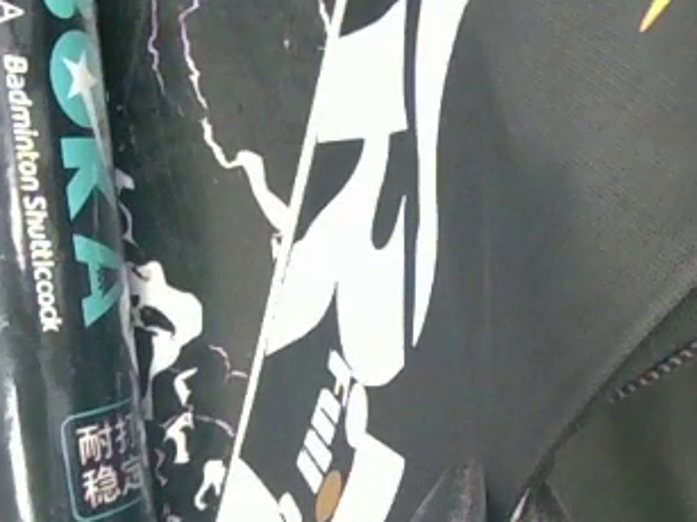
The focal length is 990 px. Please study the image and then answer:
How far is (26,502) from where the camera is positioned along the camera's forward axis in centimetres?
31.5

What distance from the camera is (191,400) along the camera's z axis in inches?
14.21

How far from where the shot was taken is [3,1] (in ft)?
0.994

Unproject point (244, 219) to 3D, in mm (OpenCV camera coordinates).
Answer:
(-33, -13, 348)

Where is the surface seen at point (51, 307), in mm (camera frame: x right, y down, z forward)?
(-87, 15, 312)

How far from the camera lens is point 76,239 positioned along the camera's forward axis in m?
0.315

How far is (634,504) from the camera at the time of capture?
301mm

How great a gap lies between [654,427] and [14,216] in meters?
0.202

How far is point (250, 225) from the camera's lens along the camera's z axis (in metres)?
0.347

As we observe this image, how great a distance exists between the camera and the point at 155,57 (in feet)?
1.153

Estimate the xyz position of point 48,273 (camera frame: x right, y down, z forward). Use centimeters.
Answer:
(-8.6, 0.5, 31.1)

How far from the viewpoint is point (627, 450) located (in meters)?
0.299

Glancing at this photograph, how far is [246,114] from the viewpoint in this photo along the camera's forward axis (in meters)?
0.344

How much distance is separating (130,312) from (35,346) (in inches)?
1.47
